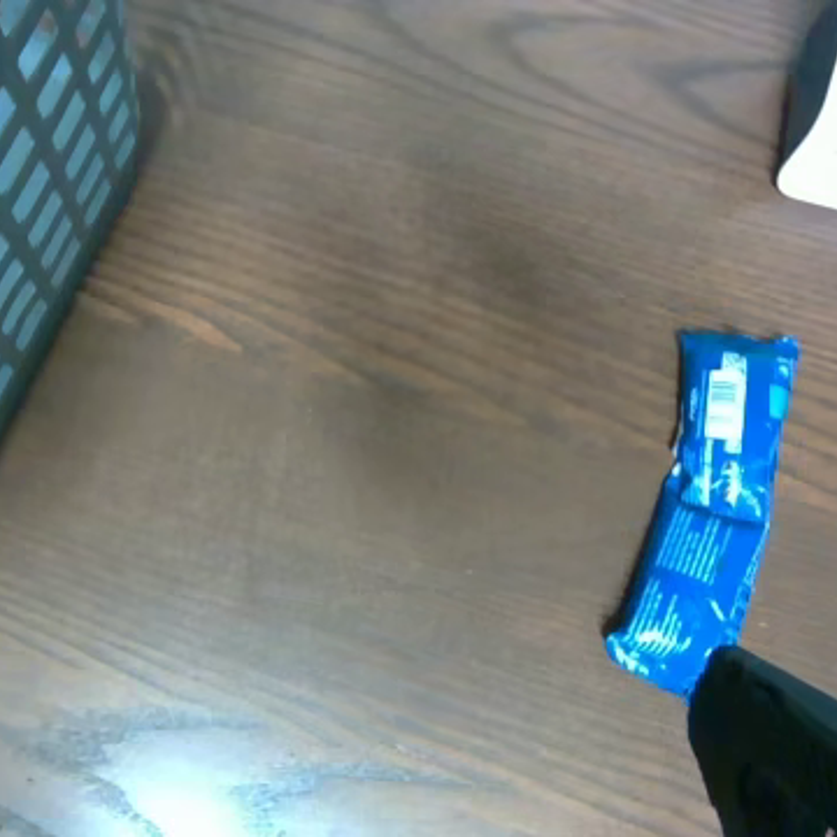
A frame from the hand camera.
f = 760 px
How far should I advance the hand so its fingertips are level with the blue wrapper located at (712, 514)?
0.246 meters
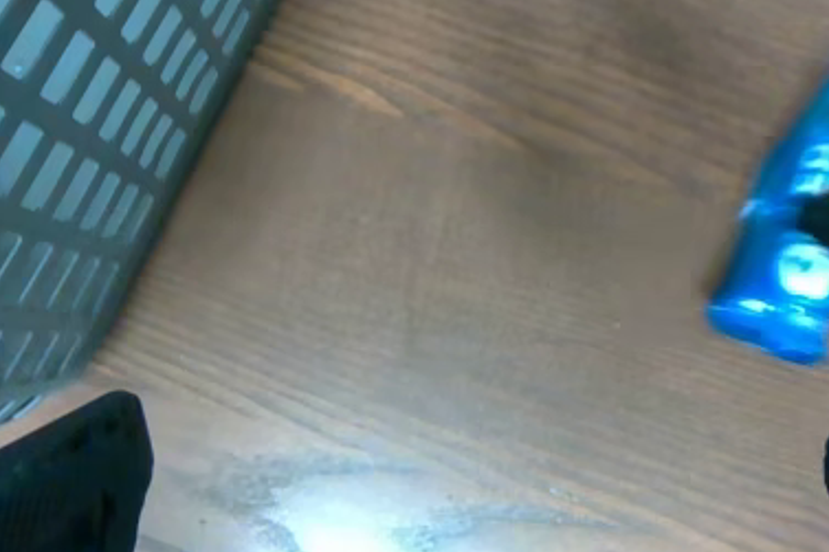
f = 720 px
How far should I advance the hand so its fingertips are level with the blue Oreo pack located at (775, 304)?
0.217 meters
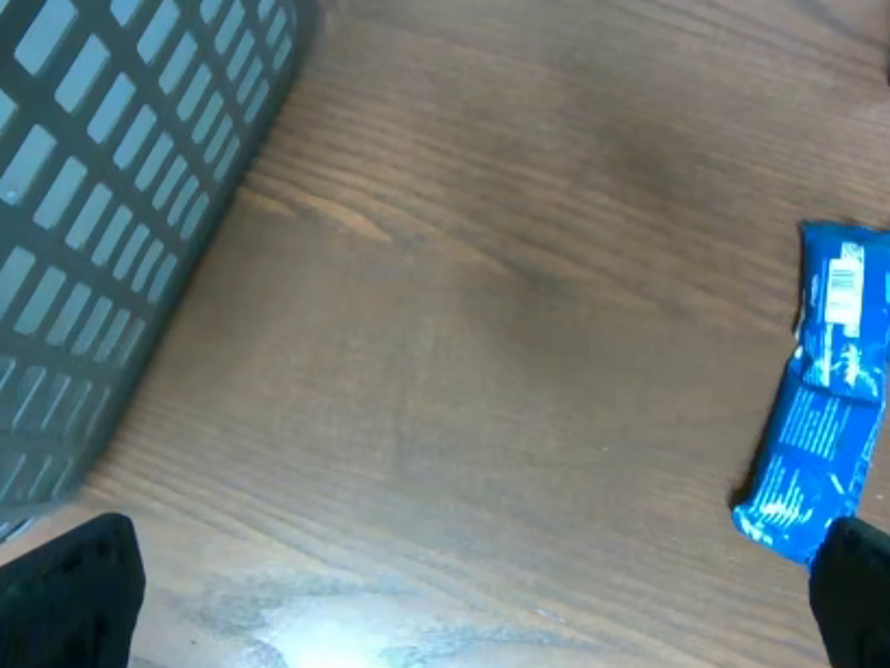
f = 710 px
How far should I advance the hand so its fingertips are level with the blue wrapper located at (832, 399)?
0.245 meters
